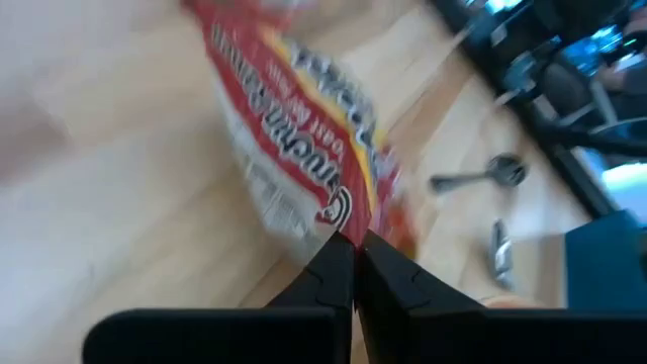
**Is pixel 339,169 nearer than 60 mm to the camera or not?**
No

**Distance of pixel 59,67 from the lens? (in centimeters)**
Pixel 59,67 is at a depth of 15 cm.

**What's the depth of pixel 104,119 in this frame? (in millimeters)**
The distance from the camera to pixel 104,119 is 151 mm.

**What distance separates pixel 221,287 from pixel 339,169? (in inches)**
A string stretched from pixel 221,287 to pixel 339,169 would measure 3 in.

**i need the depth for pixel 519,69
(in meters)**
In this image, the depth of pixel 519,69 is roughly 0.46 m.

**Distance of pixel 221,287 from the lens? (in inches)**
Pixel 221,287 has a depth from the camera of 6 in.

